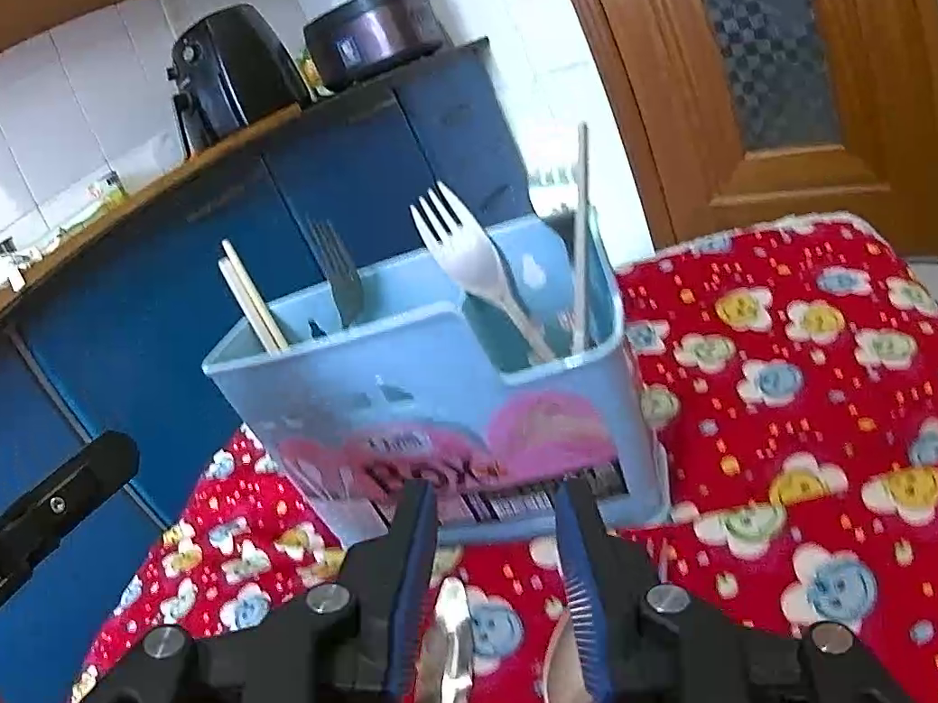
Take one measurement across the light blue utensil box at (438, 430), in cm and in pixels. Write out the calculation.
Actual size: about 14.0 cm
Endpoints: (391, 259), (469, 541)
Size in the image = sqrt((469 - 391)^2 + (541 - 259)^2) = 293 px
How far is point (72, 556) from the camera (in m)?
0.506
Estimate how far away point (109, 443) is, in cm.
18.4
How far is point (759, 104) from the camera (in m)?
1.096
